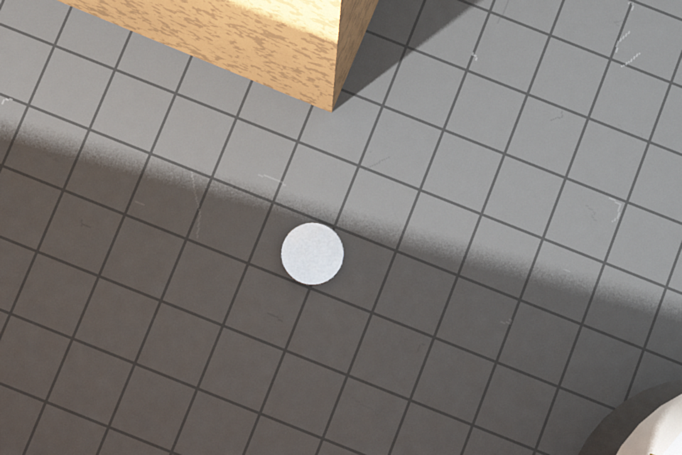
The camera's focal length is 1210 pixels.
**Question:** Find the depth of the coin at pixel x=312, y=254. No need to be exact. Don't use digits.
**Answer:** three hundred sixty-seven millimetres

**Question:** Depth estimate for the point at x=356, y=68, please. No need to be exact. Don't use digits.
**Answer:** three hundred seventy-seven millimetres

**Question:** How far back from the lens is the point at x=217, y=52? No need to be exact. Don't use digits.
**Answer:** three hundred fifty-seven millimetres

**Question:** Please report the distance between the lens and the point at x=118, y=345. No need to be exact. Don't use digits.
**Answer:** three hundred sixty-five millimetres

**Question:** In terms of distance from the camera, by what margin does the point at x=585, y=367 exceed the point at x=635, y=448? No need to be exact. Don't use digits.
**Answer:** fifty-six millimetres

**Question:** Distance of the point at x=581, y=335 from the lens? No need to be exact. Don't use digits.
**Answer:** three hundred sixty-nine millimetres

